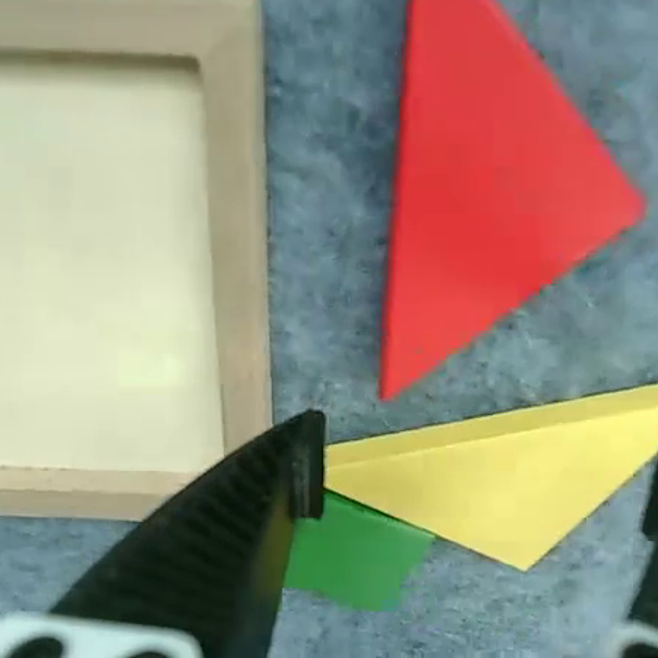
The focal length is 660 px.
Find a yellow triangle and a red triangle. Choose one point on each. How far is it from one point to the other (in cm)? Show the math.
Yellow triangle: at (503, 483), depth ≈ 16.0 cm
Red triangle: at (509, 190), depth ≈ 12.6 cm
Gap in the image plane ≈ 6.5 cm
Depth gap = 16.0 - 12.6 = 3.4 cm
Distance = √(gap in the image plane² + depth gap²) = √(6.5² + 3.4²) = 7.3 cm
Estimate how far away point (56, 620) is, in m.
0.073
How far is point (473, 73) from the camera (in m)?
0.116
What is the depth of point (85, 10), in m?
0.113
